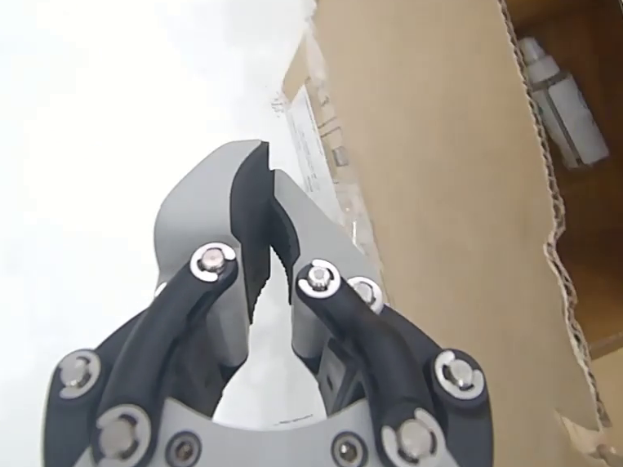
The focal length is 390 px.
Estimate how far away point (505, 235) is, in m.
0.109
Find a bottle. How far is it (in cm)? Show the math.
Location: (558, 100)
Opposite edges: (528, 36), (589, 165)
Size in the image = √((589 − 528)² + (165 − 36)²) = 143 px
Real size ≈ 13.4 cm
Depth = focal length × real size ÷ size in the image = 390 × 13.4 ÷ 143 = 36.5 cm
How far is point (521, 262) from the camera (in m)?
0.106
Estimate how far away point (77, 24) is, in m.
0.349
